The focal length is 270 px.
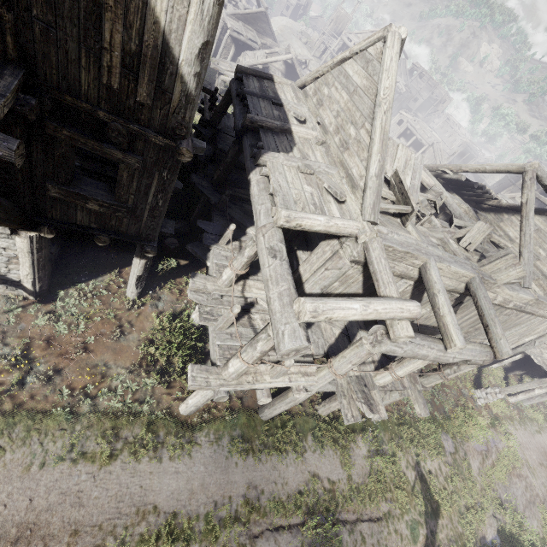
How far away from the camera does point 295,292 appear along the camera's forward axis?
16.7 feet

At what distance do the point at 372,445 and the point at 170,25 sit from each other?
12.2 meters

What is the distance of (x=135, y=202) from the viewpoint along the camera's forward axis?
18.6ft

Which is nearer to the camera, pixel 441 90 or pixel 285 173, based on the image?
pixel 285 173

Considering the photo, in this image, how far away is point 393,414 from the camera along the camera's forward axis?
11.2 meters

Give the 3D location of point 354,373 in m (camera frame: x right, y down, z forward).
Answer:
(2.29, 2.82, 7.75)

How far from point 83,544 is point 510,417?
21.4m

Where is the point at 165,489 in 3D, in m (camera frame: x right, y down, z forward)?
(-2.45, 4.89, 6.20)

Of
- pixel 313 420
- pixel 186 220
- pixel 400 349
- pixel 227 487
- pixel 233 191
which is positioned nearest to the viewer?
pixel 400 349

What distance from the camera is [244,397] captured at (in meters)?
8.53

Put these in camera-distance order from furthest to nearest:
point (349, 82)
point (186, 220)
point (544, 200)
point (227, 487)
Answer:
1. point (544, 200)
2. point (186, 220)
3. point (349, 82)
4. point (227, 487)

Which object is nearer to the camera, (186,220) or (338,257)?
(338,257)

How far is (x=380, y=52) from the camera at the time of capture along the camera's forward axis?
741cm

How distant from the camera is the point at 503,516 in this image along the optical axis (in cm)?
1130

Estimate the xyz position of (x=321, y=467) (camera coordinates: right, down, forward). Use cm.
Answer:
(148, 592, 837)

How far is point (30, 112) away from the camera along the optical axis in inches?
143

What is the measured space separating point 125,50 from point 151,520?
8549 millimetres

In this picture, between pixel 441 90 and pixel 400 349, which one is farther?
pixel 441 90

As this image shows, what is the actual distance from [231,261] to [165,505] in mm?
5658

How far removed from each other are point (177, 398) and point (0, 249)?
17.5ft

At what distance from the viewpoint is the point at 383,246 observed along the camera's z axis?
6422 millimetres

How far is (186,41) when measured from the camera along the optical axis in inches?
146

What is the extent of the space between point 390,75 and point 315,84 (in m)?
4.24
